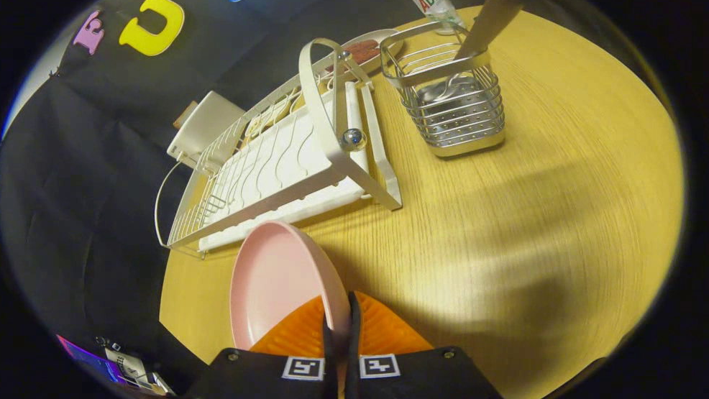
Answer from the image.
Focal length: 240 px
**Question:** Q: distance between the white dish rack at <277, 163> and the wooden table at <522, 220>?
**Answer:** Straight line: 12.7 in.

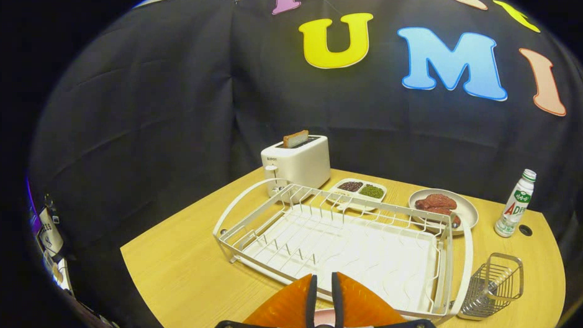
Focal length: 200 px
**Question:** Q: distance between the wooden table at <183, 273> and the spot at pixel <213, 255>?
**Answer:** Straight line: 3.6 in.

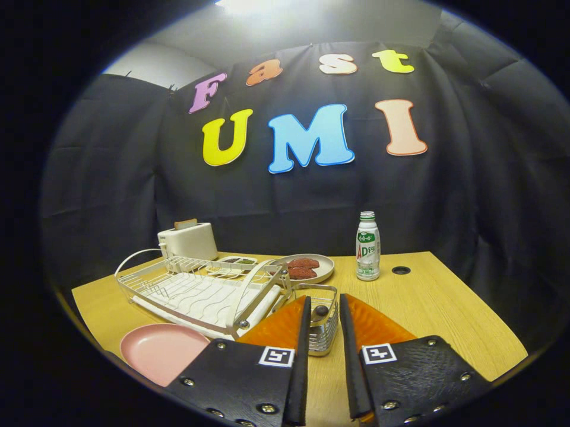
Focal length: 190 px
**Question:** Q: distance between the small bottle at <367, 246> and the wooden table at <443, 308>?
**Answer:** Straight line: 9.5 in.

